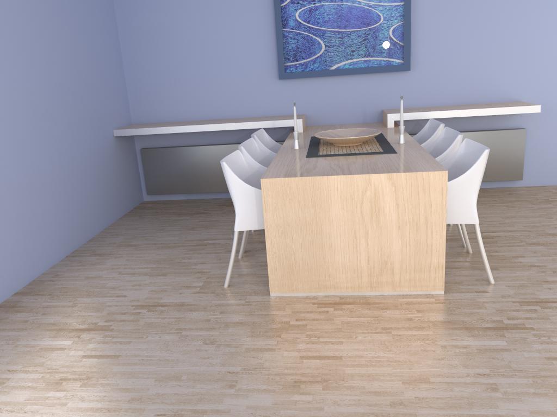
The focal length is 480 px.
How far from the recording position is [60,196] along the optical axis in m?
3.73

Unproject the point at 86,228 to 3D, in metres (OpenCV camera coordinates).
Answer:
(-1.63, 0.17, 4.09)

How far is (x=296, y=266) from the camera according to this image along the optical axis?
9.19ft

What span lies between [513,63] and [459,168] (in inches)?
80.9

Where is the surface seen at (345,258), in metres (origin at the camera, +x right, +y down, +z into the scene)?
(0.38, 0.29, 2.75)

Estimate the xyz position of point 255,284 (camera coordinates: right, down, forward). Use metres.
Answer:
(-0.14, 0.48, 3.04)

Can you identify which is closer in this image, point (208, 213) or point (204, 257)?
point (204, 257)

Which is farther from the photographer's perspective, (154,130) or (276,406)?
(154,130)

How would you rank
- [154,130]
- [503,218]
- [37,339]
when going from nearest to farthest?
1. [37,339]
2. [503,218]
3. [154,130]

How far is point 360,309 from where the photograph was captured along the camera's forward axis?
2645mm

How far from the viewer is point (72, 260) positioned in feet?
12.1

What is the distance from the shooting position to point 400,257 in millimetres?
2713

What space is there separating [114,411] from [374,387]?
1.07 meters

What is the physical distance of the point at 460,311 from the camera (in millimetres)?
2544

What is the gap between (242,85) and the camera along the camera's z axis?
4.84m

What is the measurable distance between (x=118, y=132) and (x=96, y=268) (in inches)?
65.2

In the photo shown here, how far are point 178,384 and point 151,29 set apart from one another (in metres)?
3.78

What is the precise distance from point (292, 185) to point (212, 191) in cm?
257

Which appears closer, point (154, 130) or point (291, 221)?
point (291, 221)

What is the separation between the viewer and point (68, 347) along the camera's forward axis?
247cm

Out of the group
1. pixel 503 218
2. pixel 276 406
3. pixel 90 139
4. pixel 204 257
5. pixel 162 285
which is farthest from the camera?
pixel 90 139

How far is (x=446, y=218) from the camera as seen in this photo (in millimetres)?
2780

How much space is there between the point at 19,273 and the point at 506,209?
3.82 metres
